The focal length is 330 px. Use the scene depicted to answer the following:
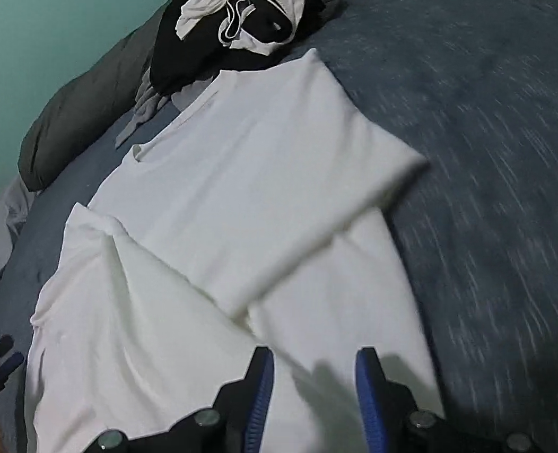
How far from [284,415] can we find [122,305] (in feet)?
0.58

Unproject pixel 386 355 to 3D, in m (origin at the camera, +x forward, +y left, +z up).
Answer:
(0.122, -0.044, -0.052)

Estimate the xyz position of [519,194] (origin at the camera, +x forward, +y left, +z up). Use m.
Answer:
(0.131, -0.118, 0.020)

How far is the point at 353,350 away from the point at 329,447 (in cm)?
4.3

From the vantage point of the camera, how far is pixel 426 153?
176mm

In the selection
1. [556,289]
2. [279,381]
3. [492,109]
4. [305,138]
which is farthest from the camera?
[305,138]

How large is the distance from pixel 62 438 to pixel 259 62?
1.627 ft

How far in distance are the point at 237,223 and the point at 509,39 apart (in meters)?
0.28

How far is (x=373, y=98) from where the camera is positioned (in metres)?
0.24

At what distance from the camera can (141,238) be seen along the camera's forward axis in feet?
0.94

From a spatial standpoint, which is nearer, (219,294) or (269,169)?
(219,294)

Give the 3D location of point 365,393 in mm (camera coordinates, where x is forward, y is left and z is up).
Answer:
(88, -26, -51)

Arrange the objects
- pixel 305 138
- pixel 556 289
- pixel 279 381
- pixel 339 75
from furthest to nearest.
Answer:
pixel 339 75 > pixel 305 138 > pixel 279 381 > pixel 556 289

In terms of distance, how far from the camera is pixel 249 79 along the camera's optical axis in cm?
38.1

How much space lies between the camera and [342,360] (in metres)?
0.13

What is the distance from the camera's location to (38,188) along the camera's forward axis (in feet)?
3.33

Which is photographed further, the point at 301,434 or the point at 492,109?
the point at 492,109

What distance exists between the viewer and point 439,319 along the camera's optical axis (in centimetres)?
12.4

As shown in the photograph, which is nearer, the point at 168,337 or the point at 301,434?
the point at 301,434

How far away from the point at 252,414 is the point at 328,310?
0.07m

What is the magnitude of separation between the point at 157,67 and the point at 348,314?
0.62 metres

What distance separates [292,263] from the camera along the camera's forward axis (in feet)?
0.56

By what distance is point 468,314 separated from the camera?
11.7 centimetres
